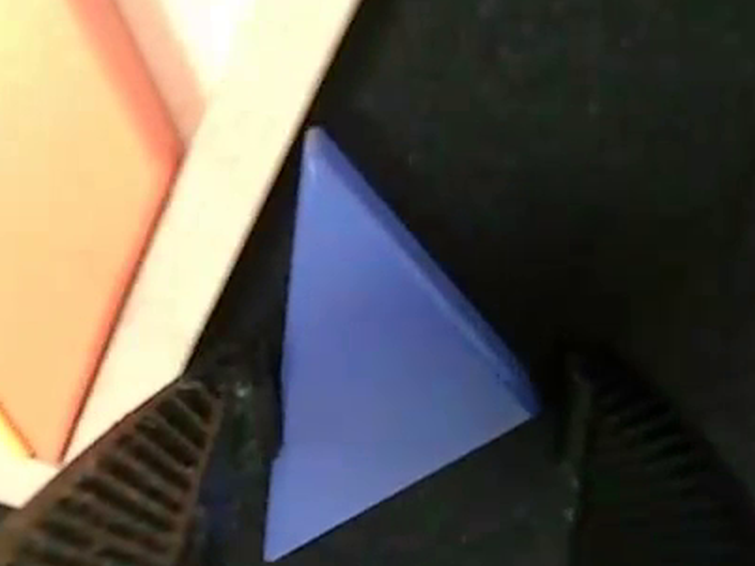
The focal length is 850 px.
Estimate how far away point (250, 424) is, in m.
0.117
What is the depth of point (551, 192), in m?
0.102
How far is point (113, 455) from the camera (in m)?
0.101
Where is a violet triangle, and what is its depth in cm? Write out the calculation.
Pixel: (378, 356)
Edge pixels: (283, 344), (523, 367)
Size in the image = sqrt((523 - 283)^2 + (367 - 344)^2) = 241 px
True size: about 3.3 cm
Distance = focal length * true size / size in the image = 850 * 3.3 / 241 = 11.6 cm
